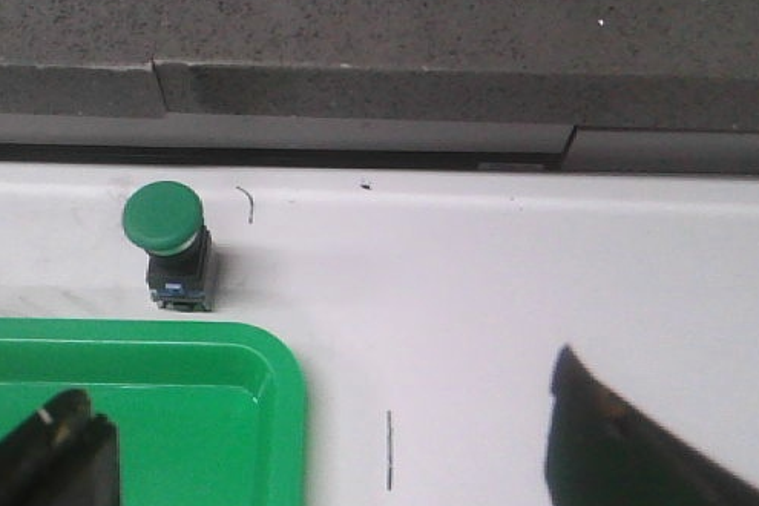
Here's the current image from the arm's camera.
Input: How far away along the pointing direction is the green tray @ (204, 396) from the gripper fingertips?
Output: 23.0 cm
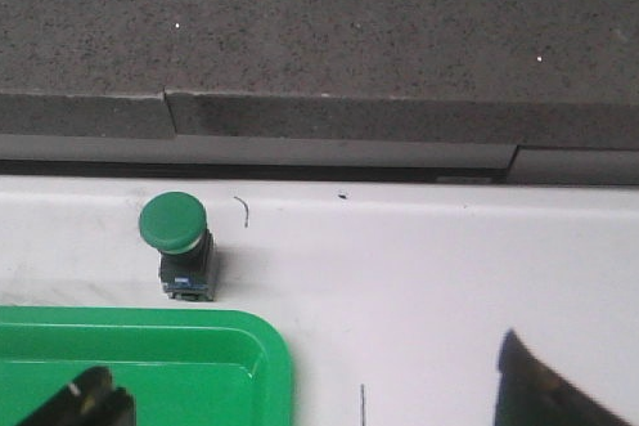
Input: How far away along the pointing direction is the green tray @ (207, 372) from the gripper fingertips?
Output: 23.1 cm
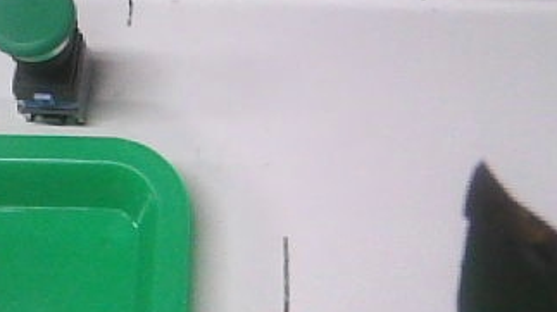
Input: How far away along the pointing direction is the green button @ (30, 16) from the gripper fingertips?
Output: 23.4 cm
